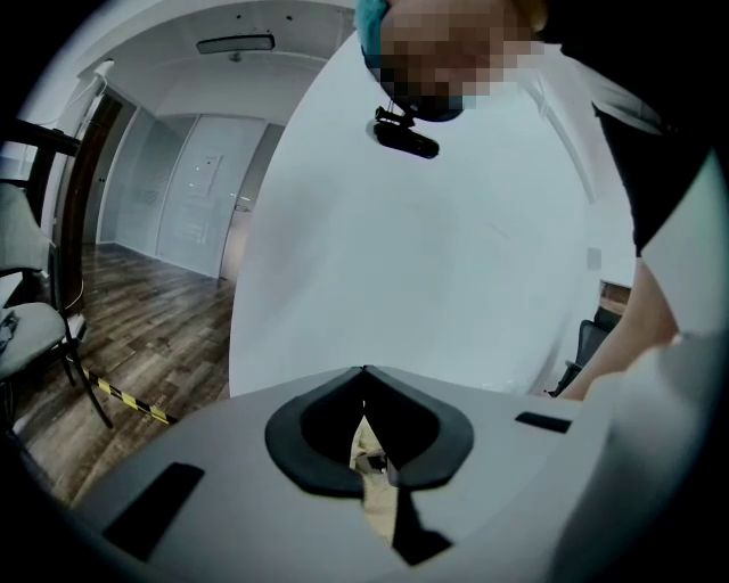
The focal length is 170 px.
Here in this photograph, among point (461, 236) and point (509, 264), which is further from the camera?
point (509, 264)

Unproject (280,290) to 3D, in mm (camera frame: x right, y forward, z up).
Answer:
(-188, 373, -11)

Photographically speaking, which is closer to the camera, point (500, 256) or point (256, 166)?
point (500, 256)

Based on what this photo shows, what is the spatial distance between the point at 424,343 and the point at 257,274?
19.02 inches

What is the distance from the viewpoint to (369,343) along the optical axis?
0.445 meters

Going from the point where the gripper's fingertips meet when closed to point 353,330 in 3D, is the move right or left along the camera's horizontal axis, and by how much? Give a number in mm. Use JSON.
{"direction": "left", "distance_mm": 31}

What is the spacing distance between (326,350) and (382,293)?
0.673 ft

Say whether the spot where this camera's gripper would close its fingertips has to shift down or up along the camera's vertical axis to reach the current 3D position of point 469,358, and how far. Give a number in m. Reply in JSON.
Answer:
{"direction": "down", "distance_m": 0.214}

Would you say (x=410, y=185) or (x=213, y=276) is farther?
(x=213, y=276)

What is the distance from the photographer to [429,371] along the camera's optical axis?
1.687 ft

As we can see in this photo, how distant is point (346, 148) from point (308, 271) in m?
0.304

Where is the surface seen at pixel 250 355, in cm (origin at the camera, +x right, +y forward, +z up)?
(-29.3, 38.4, -18.2)

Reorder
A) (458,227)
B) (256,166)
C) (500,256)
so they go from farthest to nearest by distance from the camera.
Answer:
(256,166) → (500,256) → (458,227)

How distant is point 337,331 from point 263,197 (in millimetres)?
360

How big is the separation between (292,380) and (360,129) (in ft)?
2.214

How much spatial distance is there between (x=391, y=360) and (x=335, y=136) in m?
0.604

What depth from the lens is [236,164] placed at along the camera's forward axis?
68.85 inches

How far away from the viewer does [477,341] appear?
1.775 ft

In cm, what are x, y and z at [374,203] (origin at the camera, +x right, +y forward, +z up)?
(2.7, 37.8, 19.4)

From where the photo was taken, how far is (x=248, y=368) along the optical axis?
0.389 meters

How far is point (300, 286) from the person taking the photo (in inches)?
14.99

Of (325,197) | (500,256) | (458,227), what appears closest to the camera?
(325,197)

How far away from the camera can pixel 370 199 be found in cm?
37.4

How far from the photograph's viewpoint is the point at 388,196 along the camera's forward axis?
38.1 cm

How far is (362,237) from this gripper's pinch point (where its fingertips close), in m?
0.325

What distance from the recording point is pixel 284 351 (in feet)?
1.314

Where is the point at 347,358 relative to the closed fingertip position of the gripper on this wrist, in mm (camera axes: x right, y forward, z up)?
(-48, 330, -140)
